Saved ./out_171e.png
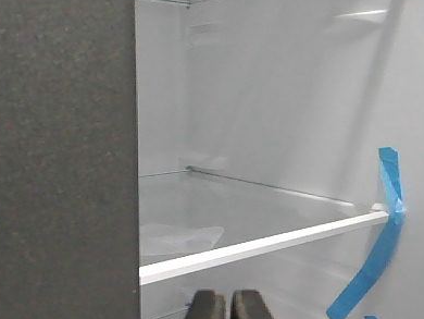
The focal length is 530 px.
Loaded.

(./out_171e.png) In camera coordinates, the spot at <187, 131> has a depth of 28.7 inches.
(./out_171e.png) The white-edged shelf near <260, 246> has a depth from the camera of 15.2 inches.
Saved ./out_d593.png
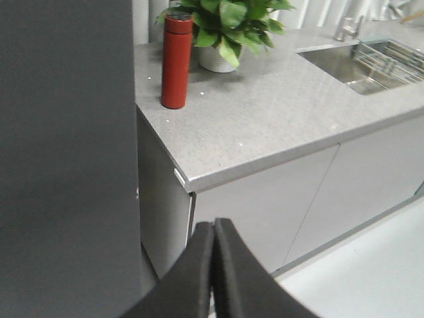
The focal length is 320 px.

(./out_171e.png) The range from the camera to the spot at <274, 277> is 24.2 inches.
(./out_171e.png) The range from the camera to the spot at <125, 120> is 7.9 inches.
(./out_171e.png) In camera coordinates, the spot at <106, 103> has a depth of 7.6 inches.
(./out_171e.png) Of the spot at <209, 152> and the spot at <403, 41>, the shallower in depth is the spot at <403, 41>.
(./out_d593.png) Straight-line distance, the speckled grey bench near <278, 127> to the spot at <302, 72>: 14.7 inches.
